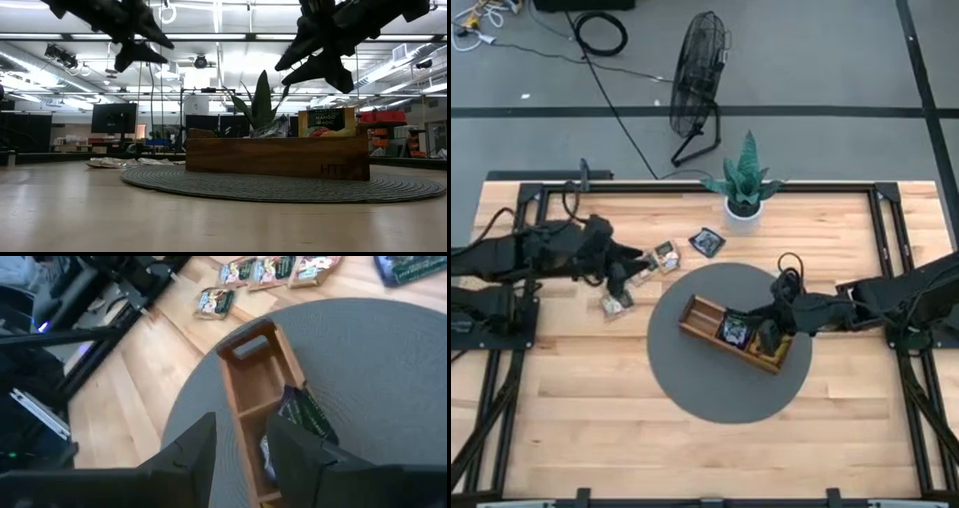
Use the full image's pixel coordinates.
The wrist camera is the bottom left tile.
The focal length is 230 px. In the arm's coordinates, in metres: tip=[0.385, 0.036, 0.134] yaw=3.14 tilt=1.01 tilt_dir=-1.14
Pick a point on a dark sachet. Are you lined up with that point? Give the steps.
Dark sachet: at (307, 413)
Spot straight below the gripper: (316, 466)
Offset right in the image: about 0.014 m (measured in the arm's xy plane; from this camera angle, the point appears left of the landing spot)
Offset up in the image: about 0.029 m
Image right, in the arm's axes = (cos(yaw), sin(yaw)) = (cos(3.14), sin(3.14)) = (-1.000, 0.002)
Image up, in the arm's axes = (-sin(yaw), cos(yaw)) = (-0.002, -1.000)
Move = offset right * image right + offset up * image up = 0.014 * (-1.000, 0.002) + 0.029 * (-0.002, -1.000) = (-0.014, -0.029) m
Target = tip + move = (0.385, 0.036) + (-0.014, -0.029) = (0.371, 0.007) m
Distance to move = sqrt((-0.014)^2 + (-0.029)^2) = 0.032 m
Lined up (within 0.02 m)? 0.032 >= 0.02, so no
